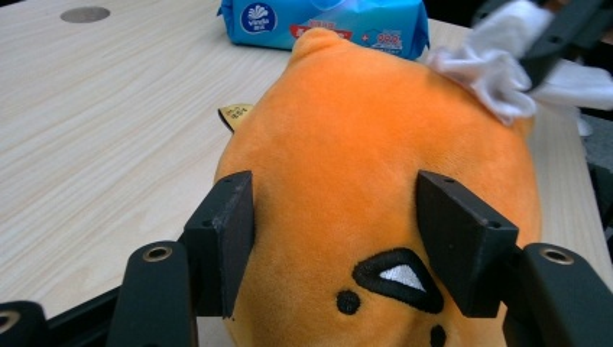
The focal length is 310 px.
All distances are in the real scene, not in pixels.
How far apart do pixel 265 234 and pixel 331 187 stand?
23 millimetres

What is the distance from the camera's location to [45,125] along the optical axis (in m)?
0.22

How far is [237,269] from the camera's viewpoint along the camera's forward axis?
77 millimetres

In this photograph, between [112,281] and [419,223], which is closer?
[419,223]

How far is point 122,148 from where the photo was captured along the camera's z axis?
0.21m

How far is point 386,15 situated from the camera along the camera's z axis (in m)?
0.29

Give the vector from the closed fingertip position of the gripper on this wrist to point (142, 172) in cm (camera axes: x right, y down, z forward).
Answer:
(-11.5, -0.8, 8.7)

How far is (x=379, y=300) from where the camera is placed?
0.08m

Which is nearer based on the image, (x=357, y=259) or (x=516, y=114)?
(x=357, y=259)

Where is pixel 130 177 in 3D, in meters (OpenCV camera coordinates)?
(-0.111, 0.002, 0.198)

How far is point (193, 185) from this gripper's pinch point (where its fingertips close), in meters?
0.12

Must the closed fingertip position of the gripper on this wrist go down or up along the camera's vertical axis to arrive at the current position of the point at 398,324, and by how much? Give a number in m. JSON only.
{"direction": "down", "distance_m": 0.031}

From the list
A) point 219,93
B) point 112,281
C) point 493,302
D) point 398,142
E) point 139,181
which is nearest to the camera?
point 493,302

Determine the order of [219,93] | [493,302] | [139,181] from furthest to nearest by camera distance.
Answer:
[219,93]
[139,181]
[493,302]

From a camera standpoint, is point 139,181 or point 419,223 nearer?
point 419,223

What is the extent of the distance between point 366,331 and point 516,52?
99 mm

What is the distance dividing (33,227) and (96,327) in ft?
0.50

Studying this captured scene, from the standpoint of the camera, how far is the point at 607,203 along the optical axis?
108.9 cm

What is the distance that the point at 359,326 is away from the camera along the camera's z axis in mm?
79

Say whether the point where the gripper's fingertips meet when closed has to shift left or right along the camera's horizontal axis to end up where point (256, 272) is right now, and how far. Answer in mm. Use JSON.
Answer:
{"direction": "left", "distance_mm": 24}

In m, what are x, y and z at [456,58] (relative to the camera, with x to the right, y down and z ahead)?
(0.049, -0.037, 0.101)

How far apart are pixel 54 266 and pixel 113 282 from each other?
3.2 cm

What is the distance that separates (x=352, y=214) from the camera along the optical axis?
8.6 centimetres

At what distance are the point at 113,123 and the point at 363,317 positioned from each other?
9.06 inches

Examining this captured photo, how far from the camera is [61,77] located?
266 mm

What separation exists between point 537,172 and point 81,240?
11.78 inches

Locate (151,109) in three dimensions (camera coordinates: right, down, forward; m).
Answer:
(-0.123, -0.051, 0.246)
